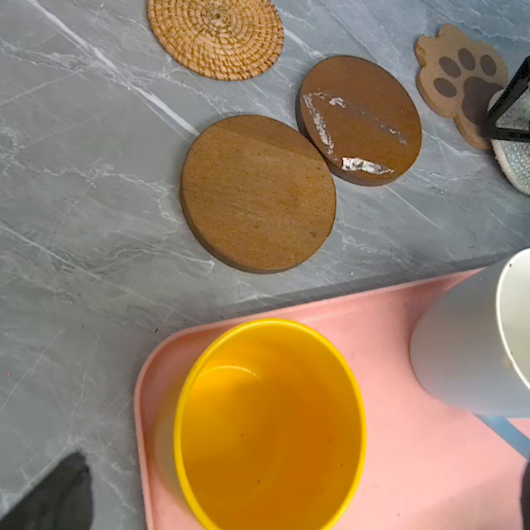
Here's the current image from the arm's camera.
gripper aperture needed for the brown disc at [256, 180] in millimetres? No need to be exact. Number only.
108

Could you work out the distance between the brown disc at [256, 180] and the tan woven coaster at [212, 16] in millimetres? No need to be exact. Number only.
137

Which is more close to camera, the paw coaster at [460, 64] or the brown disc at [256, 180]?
brown disc

